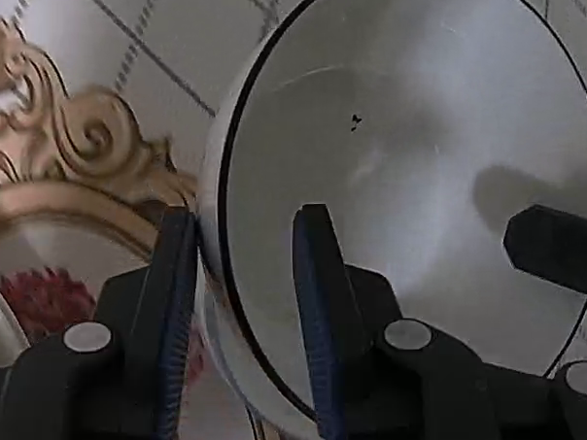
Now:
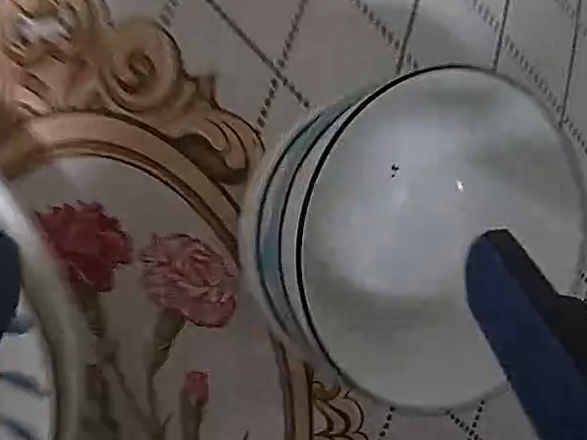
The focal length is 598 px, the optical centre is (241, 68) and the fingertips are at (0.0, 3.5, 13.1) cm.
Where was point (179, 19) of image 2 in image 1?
[132, 86]
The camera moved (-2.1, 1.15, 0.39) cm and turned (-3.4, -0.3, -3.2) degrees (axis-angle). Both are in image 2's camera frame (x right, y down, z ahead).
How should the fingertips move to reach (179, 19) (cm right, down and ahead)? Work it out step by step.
Match in image 1: (132, 86)
Lens distortion: small
Without the rotation = (132, 86) rotated by (3.4, 0.3, 3.2) degrees = (135, 44)
Disparity in x = 135 - 179 = -44 px
Pixels from centre = 135 - 241 = -106 px
Depth = (focal length · move right - pixels from centre · move ahead) / disparity = (598 · (-2.1) - (-106) · 0.39) / (-44) = (-1255.8 - (-41.34)) / (-44) = -1214.46 / (-44) = 27.6 cm
Right of the camera = (x - centre x) · depth / focal length = (179 - 241) · 27.6 / 598 = -2.9 cm
Down from the camera = (y - centre y) · depth / focal length = (19 - 68) · 27.6 / 598 = -2.3 cm
Offset = (right, down, depth) - fingertips = (-2.9, -2.3, 27.6) - (0.0, 3.5, 13.1) = (-2.9, -5.8, 14.5) cm
Between the fingers? no
